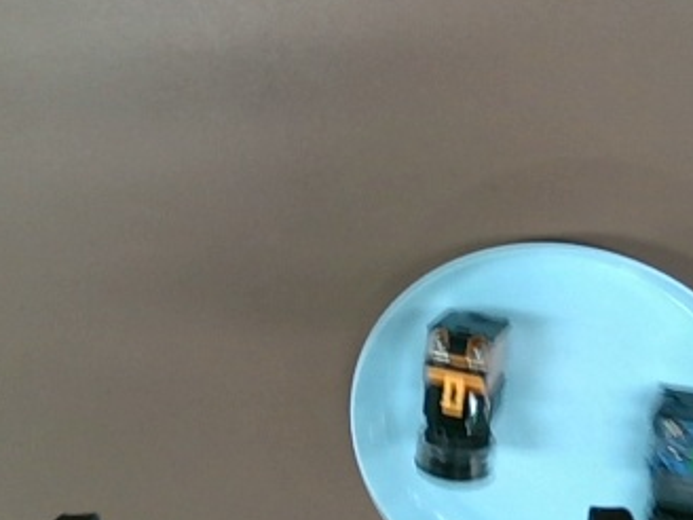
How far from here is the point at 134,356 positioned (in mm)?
435

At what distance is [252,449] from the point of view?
431mm

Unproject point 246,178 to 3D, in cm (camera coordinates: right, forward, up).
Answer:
(-4.5, 37.7, 3.8)

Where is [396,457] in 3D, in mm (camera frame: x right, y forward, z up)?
(24, 394, -94)

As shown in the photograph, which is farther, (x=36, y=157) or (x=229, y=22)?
(x=36, y=157)

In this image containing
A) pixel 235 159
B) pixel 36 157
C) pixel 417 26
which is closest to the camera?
pixel 417 26

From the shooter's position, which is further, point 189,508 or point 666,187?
point 189,508

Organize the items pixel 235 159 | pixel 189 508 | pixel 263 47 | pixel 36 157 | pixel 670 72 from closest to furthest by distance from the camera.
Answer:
pixel 670 72 → pixel 263 47 → pixel 235 159 → pixel 36 157 → pixel 189 508

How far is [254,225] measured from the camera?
384 mm

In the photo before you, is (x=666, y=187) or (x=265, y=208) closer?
(x=666, y=187)

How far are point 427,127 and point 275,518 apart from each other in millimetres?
229

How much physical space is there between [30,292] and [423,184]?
0.225 metres

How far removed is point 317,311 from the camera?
1.278 feet

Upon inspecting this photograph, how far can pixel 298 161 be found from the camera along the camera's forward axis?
365 mm

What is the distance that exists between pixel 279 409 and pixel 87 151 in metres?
0.157

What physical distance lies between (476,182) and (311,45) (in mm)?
91

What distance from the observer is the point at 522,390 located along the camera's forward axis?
366 millimetres

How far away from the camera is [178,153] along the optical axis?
384 millimetres

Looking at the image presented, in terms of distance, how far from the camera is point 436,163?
34.4 centimetres

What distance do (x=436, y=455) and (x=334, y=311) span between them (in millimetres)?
82

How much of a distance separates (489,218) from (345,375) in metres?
0.108

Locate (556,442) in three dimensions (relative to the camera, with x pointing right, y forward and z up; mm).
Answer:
(95, 369, -82)

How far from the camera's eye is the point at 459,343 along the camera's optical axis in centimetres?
33.2
